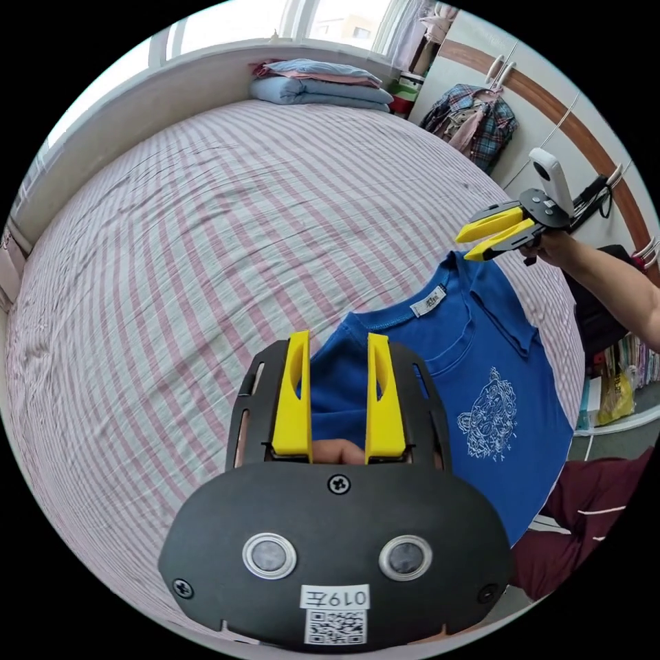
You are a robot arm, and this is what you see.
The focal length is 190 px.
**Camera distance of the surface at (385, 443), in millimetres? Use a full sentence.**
The depth of the surface at (385, 443) is 63 mm.

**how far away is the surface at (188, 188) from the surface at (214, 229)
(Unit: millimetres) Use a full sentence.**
The distance separating the surface at (214, 229) and the surface at (188, 188) is roughly 159 mm.

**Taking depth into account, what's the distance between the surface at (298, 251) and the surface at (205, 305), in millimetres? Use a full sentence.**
Going straight from the surface at (298, 251) to the surface at (205, 305) covers 137 mm.

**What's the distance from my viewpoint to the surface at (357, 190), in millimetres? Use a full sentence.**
Seen from the camera, the surface at (357, 190) lies at a depth of 295 mm.

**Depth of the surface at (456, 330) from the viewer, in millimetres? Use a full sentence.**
Relative to the camera, the surface at (456, 330) sits at a depth of 246 mm.

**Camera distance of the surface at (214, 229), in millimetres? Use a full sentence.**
The camera is separated from the surface at (214, 229) by 229 mm.

